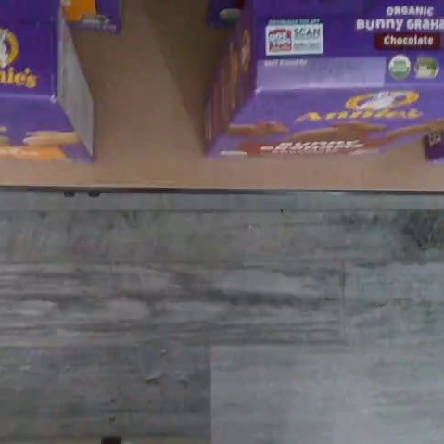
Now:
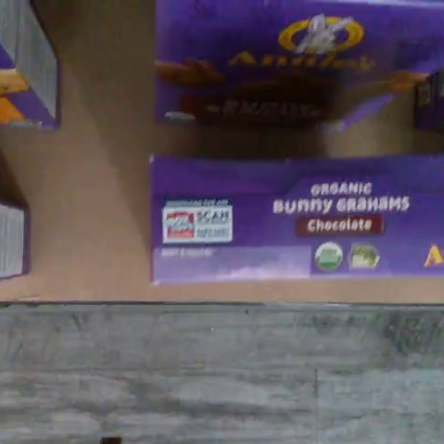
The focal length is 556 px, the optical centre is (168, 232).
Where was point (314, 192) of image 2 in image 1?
[389, 13]
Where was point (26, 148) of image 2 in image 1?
[91, 48]
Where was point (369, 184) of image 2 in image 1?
[431, 8]
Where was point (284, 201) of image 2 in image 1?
[365, 20]
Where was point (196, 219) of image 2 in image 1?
[293, 34]
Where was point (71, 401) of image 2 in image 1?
[124, 290]
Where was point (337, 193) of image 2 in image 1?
[407, 14]
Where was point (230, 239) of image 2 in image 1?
[321, 51]
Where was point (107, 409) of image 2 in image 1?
[156, 297]
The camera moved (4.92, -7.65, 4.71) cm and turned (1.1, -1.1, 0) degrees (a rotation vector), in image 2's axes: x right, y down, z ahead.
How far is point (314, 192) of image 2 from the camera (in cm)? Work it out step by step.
Same point in image 1: (389, 13)
Lens distortion: small
Corrected for the turn = (389, 13) rotated by (-1.1, 1.1, 0) degrees = (400, 24)
Parallax in y = 24 - 192 = -168 px
Pixels from centre = 24 - 232 = -208 px
Depth = (focal length * move down - pixels from centre * move ahead) / parallax = (556 * (-7.65) - (-208) * 4.71) / (-168) = (-4253.4 - (-979.68)) / (-168) = -3273.72 / (-168) = 19.5 cm
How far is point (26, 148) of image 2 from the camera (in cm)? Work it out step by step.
Same point in image 1: (91, 48)
Lens distortion: small
Corrected for the turn = (91, 48) rotated by (-1.1, 1.1, 0) degrees = (102, 60)
Parallax in y = 60 - 148 = -88 px
Pixels from centre = 60 - 232 = -172 px
Depth = (focal length * move down - pixels from centre * move ahead) / parallax = (556 * (-7.65) - (-172) * 4.71) / (-88) = (-4253.4 - (-810.12)) / (-88) = -3443.28 / (-88) = 39.1 cm
